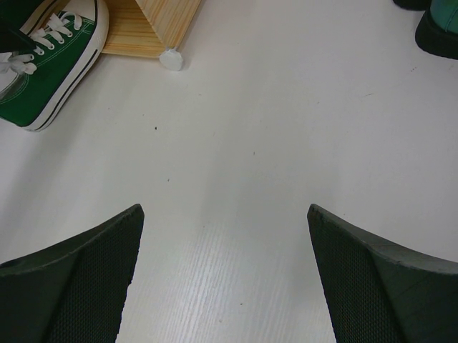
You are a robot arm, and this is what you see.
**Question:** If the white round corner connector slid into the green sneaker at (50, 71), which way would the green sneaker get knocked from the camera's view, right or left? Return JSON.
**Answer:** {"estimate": "left"}

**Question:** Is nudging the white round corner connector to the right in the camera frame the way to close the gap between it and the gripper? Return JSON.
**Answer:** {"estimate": "yes"}

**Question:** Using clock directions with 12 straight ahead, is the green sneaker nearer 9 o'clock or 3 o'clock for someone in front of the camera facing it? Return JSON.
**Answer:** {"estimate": "3 o'clock"}

